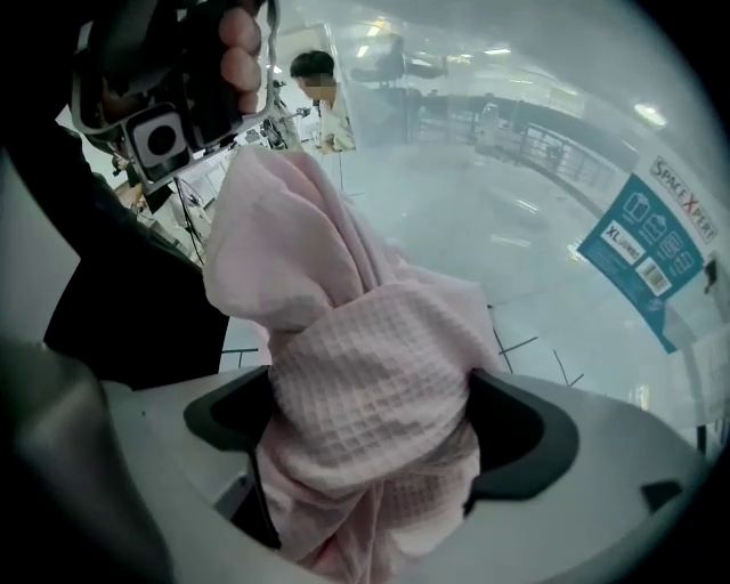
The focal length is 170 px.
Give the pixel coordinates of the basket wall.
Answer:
(656, 251)

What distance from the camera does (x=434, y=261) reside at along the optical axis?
8.88 inches
